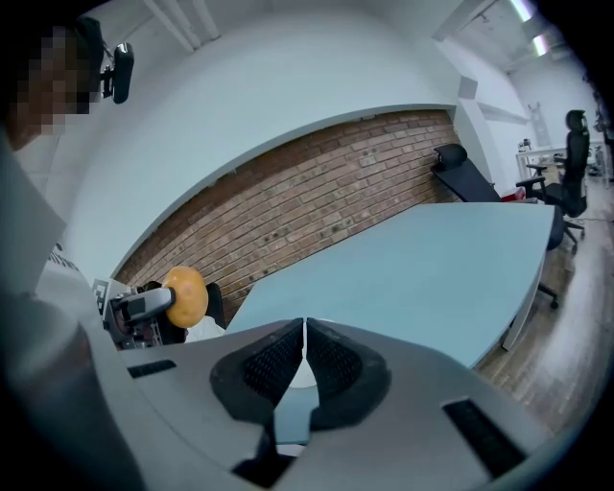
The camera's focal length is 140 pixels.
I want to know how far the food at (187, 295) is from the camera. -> Roughly 171 mm
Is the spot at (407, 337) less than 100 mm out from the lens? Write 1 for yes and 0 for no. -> 0
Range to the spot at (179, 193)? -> Roughly 651 mm
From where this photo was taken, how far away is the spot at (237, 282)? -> Roughly 908 mm
